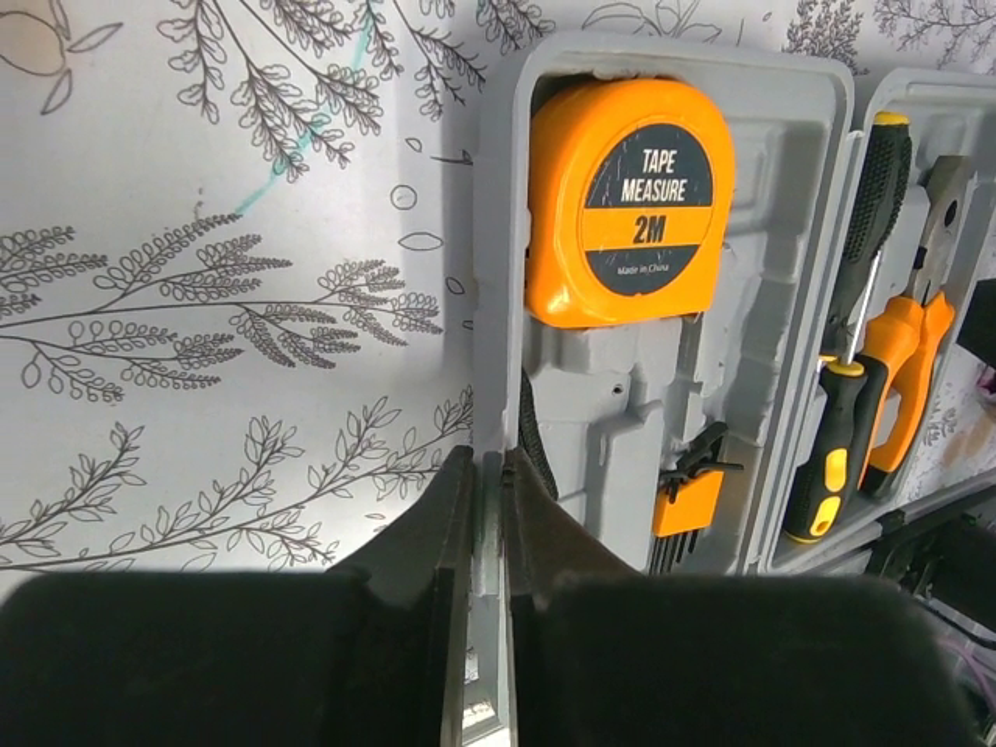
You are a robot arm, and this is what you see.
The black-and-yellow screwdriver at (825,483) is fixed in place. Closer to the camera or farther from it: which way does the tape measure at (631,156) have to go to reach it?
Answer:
Farther.
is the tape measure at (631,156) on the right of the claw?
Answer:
Yes.
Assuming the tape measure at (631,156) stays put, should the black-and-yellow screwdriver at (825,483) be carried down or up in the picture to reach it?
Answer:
Up.
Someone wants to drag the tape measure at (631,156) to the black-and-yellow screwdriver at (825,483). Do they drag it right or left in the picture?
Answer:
Right.
